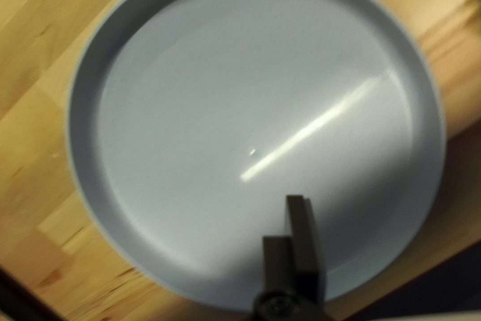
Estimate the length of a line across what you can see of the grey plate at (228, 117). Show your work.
Physical size: about 24.8 cm
Edge pixels: (70, 147), (445, 147)
Size in pixels = 445 - 70 = 375 px
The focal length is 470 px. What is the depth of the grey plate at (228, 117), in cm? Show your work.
Distance = focal length * physical size / size in pixels = 470 * 24.8 / 375 = 31.1 cm
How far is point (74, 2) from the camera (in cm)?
30.1
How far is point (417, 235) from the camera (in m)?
0.35
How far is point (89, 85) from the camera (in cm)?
31.1
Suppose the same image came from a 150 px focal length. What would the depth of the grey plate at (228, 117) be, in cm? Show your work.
Distance = focal length * physical size / size in pixels = 150 * 24.8 / 375 = 9.9 cm
